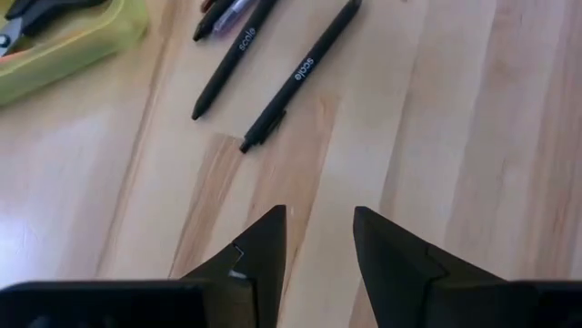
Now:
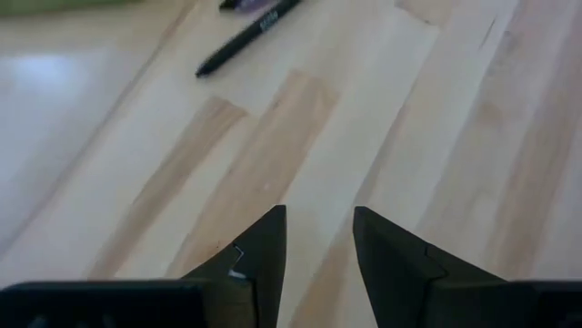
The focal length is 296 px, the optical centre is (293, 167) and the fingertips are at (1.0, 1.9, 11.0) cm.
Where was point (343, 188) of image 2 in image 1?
[363, 200]
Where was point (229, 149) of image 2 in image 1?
[247, 183]
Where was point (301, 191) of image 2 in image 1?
[325, 210]
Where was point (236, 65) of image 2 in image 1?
[228, 95]
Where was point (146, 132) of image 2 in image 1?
[165, 185]
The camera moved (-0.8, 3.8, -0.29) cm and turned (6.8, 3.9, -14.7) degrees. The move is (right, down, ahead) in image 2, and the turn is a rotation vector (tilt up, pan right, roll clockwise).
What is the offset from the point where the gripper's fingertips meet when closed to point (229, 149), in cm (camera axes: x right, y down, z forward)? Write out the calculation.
Same point in image 1: (247, 183)
Lens distortion: small
Corrected for the turn = (247, 183) rotated by (-6.8, -3.9, 14.7) degrees = (218, 203)
Disparity in y = 203 - 149 = 54 px
Pixels from centre = 203 - 167 = 36 px
Depth = (focal length * move down - pixels from centre * move ahead) / disparity = (296 * 3.8 - 36 * (-0.29)) / 54 = (1124.8 - (-10.44)) / 54 = 1135.24 / 54 = 21.0 cm
Right of the camera = (x - centre x) * depth / focal length = (229 - 293) * 21.0 / 296 = -4.5 cm
Down from the camera = (y - centre y) * depth / focal length = (149 - 167) * 21.0 / 296 = -1.3 cm
From the fingertips = (right, down, depth) - fingertips = (-4.5, -1.3, 21.0) - (1.0, 1.9, 11.0) = (-5.5, -3.2, 10.0) cm
Is that point where the fingertips would close? no
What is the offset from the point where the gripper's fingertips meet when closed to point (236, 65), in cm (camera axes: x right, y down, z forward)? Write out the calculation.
Same point in image 1: (228, 95)
Lens distortion: small
Corrected for the turn = (228, 95) rotated by (-6.8, -3.9, 14.7) degrees = (225, 114)
Disparity in y = 114 - 65 = 49 px
Pixels from centre = 114 - 167 = -53 px
Depth = (focal length * move down - pixels from centre * move ahead) / disparity = (296 * 3.8 - (-53) * (-0.29)) / 49 = (1124.8 - 15.37) / 49 = 1109.43 / 49 = 22.6 cm
Right of the camera = (x - centre x) * depth / focal length = (236 - 293) * 22.6 / 296 = -4.4 cm
Down from the camera = (y - centre y) * depth / focal length = (65 - 167) * 22.6 / 296 = -7.8 cm
From the fingertips = (right, down, depth) - fingertips = (-4.4, -7.8, 22.6) - (1.0, 1.9, 11.0) = (-5.4, -9.7, 11.6) cm
Is that point where the fingertips would close? no
